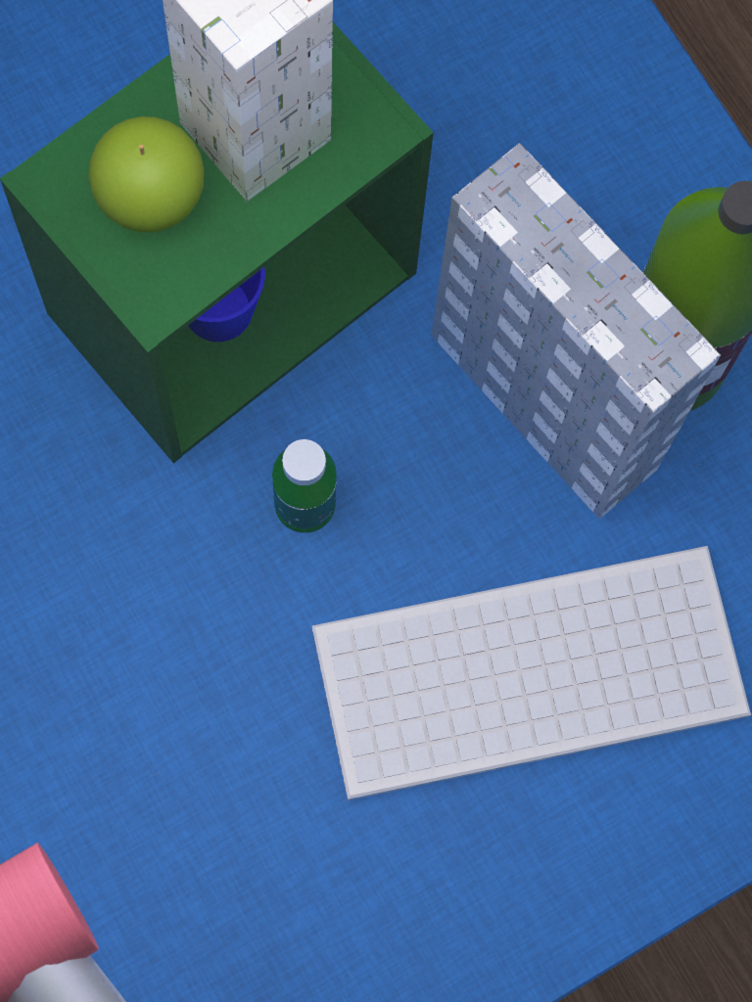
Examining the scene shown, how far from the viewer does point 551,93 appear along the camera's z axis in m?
1.747

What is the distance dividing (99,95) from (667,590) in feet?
1.936

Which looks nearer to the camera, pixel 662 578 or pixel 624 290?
pixel 624 290

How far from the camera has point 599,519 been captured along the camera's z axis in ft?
5.439

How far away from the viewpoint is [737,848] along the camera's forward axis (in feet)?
5.243

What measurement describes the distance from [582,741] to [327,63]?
545 millimetres

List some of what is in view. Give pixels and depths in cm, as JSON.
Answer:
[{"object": "keyboard", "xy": [529, 672], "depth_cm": 161.0}]

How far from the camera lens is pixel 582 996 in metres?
2.440

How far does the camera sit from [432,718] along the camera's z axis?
1600 millimetres

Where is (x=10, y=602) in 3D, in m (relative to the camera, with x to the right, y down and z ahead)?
(-0.271, 0.075, 1.631)

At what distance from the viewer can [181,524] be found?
164.9 cm

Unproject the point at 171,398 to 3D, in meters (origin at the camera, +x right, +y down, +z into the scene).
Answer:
(-0.154, -0.077, 1.666)

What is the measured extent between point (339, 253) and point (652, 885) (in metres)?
0.532

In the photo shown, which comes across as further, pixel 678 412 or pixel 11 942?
pixel 678 412

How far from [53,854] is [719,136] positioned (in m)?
0.757

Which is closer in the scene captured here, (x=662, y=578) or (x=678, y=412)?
(x=678, y=412)

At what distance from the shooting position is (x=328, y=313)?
5.532 feet

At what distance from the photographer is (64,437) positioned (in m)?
1.664
